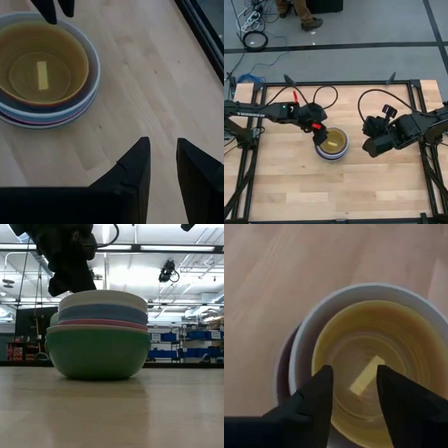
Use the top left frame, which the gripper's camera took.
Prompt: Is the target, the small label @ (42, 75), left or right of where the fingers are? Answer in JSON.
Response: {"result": "left"}

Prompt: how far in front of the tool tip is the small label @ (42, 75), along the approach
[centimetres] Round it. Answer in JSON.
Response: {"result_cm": 21}

